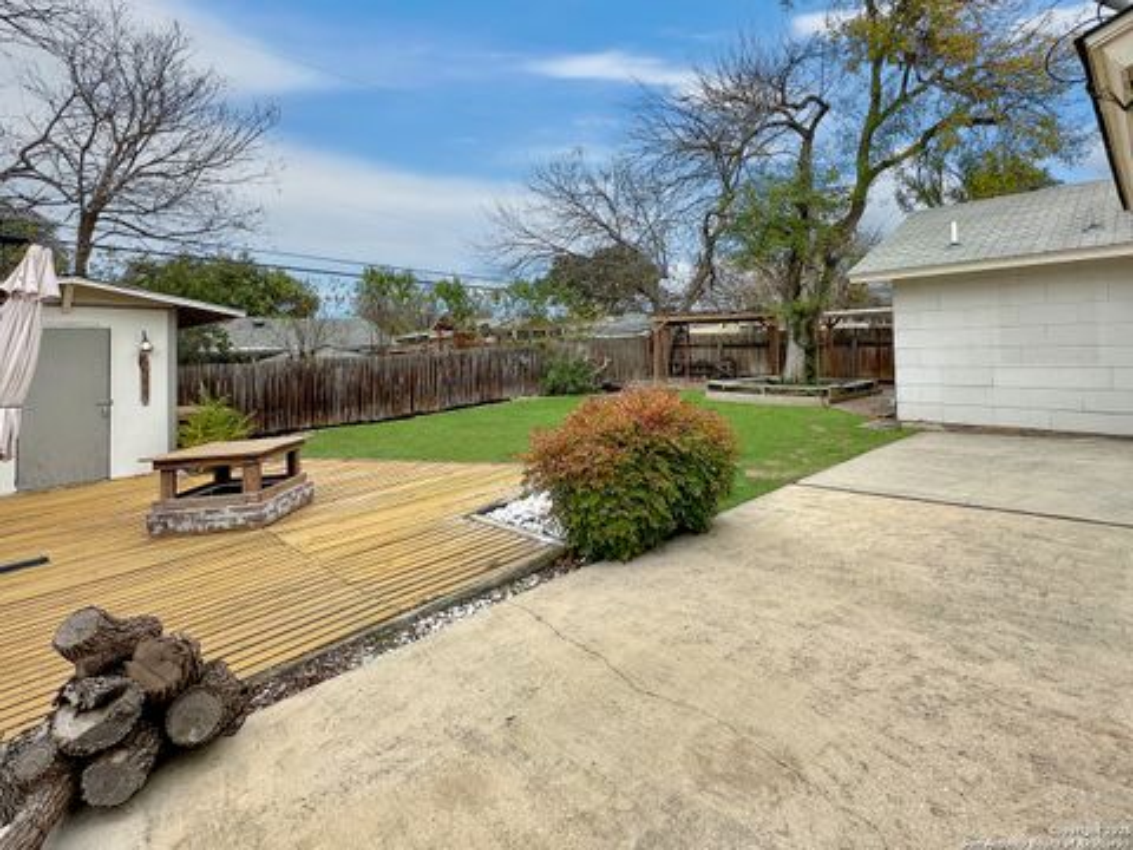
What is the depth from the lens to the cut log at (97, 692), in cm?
211.7
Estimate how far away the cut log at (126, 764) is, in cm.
203.5
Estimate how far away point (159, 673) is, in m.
2.260
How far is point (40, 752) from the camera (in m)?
1.960
